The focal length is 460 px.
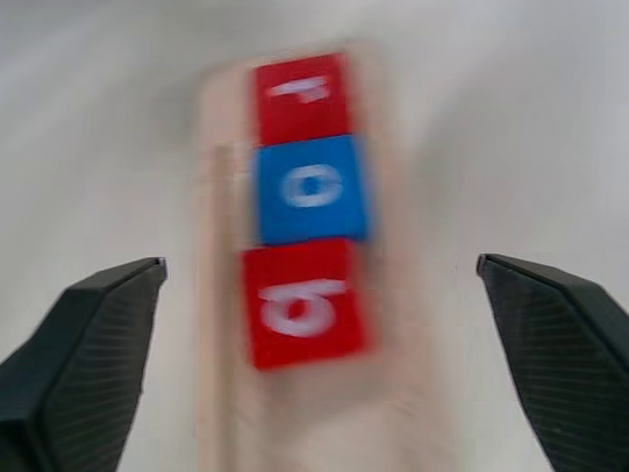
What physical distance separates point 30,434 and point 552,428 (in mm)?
77

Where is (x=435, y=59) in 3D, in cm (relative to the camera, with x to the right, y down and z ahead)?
(4.5, -6.6, 17.2)

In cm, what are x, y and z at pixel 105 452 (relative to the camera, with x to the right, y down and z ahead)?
(-3.2, 3.3, 6.9)

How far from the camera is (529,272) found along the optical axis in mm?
86

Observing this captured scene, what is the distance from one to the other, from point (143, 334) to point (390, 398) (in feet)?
0.227

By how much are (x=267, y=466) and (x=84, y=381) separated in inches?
2.98

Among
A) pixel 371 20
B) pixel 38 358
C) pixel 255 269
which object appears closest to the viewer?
pixel 38 358

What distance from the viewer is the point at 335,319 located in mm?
111

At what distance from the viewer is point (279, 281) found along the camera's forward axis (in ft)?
0.381

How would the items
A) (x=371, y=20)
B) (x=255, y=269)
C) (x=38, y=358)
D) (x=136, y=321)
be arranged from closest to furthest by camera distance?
(x=38, y=358) < (x=136, y=321) < (x=255, y=269) < (x=371, y=20)

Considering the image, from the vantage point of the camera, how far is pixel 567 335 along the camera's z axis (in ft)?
0.235

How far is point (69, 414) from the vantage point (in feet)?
0.194

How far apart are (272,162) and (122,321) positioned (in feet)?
0.226

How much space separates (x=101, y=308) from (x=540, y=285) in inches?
2.86

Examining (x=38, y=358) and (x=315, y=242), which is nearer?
(x=38, y=358)

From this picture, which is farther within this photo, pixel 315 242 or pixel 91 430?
pixel 315 242

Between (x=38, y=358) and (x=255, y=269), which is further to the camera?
(x=255, y=269)

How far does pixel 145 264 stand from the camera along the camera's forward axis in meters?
0.097

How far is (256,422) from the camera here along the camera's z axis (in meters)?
0.126

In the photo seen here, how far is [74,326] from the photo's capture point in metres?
0.065

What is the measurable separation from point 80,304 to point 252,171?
0.078 m

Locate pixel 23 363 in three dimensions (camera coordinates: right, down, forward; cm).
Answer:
(-3.9, 1.7, 6.0)

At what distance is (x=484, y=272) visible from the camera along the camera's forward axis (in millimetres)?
107
